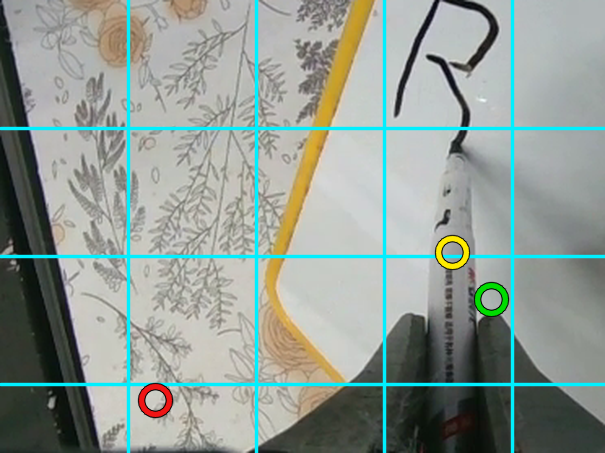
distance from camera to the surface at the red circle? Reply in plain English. The depth of the surface at the red circle is 14.0 inches.
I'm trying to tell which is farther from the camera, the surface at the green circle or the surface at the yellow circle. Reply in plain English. Between the surface at the green circle and the surface at the yellow circle, the more distant from the lens is the surface at the green circle.
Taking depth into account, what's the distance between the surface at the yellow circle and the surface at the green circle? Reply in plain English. The distance of the surface at the yellow circle from the surface at the green circle is about 2.4 inches.
